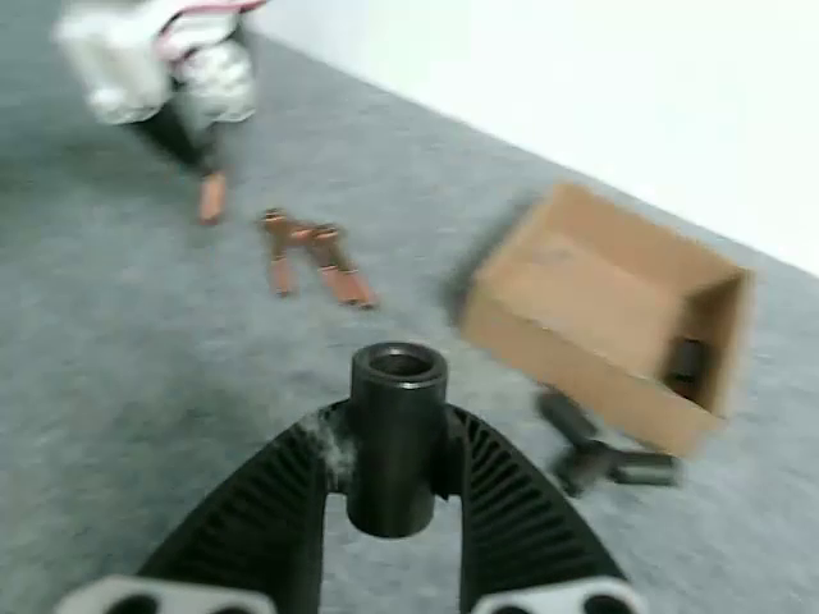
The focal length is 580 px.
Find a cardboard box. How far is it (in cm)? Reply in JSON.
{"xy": [584, 299], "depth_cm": 41.1}
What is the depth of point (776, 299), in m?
0.455
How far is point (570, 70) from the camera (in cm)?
51.0
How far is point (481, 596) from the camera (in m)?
0.078
